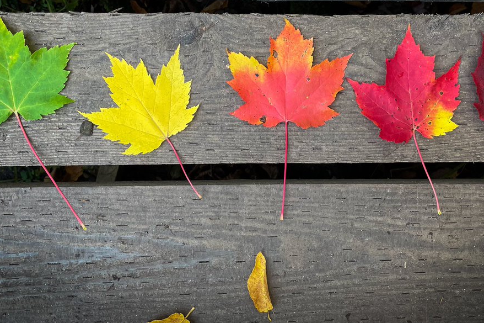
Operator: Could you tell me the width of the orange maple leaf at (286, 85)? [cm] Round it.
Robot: approx. 11 cm
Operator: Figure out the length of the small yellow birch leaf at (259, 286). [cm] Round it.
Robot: approx. 6 cm
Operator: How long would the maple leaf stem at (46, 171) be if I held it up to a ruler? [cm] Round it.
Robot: approx. 12 cm
